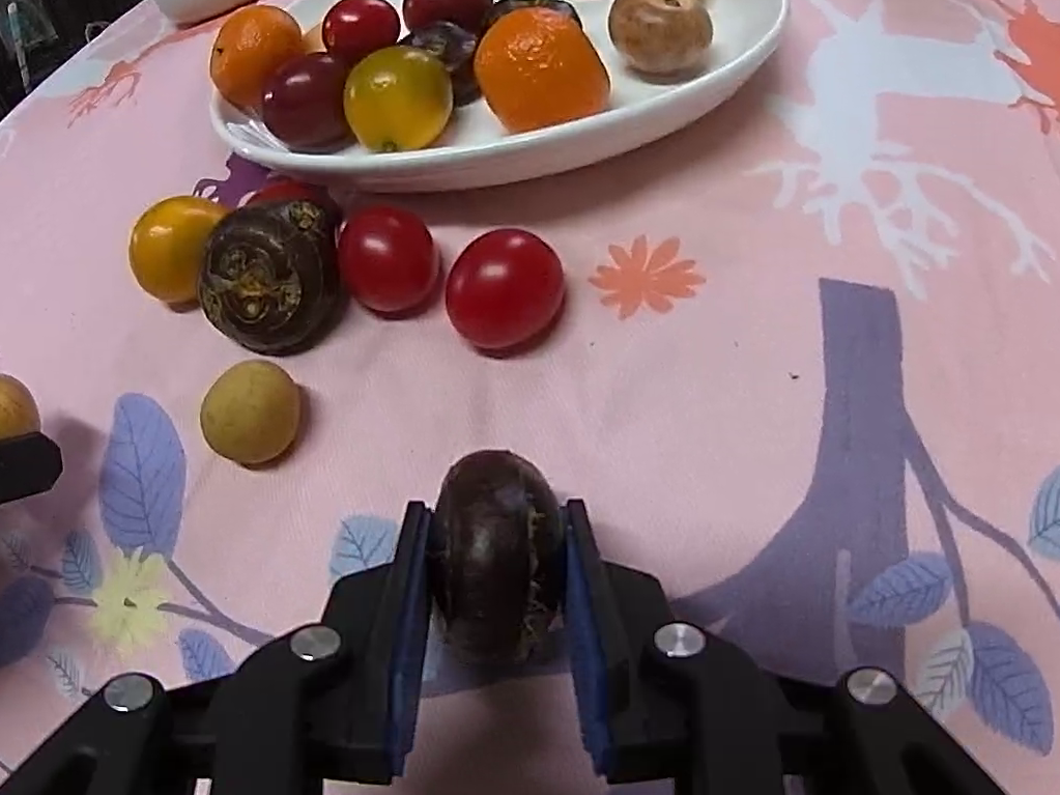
In reality, the red tomato @ 505,289 is 0.032 meters wide.
